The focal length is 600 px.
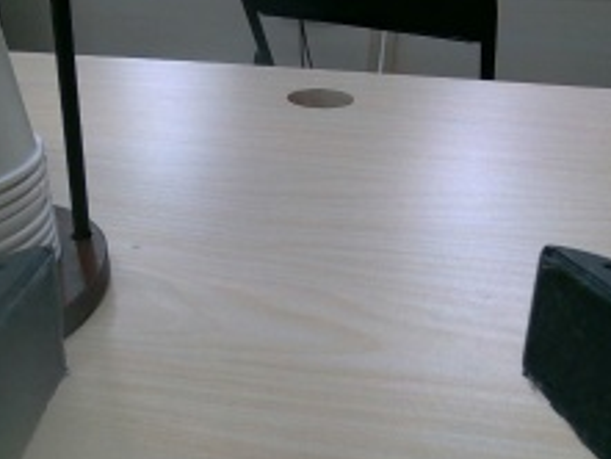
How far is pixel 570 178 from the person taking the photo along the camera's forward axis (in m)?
0.341

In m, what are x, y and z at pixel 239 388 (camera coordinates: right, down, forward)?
(-0.021, 0.049, 0.185)

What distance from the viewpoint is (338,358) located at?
200 mm

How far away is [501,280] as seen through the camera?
24.8cm

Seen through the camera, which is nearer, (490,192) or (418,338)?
(418,338)

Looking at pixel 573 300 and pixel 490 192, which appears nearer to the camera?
pixel 573 300

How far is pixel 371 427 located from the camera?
0.175 meters

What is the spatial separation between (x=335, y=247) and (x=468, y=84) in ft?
0.945

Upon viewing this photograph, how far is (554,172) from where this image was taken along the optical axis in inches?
13.59

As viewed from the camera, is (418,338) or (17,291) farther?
(418,338)

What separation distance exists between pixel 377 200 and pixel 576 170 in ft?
0.410

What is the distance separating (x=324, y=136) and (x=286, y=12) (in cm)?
72.7

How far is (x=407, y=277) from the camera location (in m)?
0.245

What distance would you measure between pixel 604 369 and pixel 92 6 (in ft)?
5.719

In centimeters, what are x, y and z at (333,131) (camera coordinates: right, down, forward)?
(1.7, -6.3, 39.1)

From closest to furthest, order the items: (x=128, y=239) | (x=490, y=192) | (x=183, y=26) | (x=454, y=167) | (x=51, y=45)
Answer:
(x=128, y=239)
(x=490, y=192)
(x=454, y=167)
(x=183, y=26)
(x=51, y=45)

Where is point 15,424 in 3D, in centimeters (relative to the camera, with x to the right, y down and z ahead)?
(-3.9, 2.6, 7.7)

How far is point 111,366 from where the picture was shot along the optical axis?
18.8 cm

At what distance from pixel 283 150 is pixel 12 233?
194 mm

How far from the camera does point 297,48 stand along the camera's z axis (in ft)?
5.020

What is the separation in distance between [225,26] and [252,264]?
1408 mm

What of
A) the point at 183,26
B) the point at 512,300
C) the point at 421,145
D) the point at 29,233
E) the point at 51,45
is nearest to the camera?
the point at 29,233

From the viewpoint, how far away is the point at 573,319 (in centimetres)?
9.1
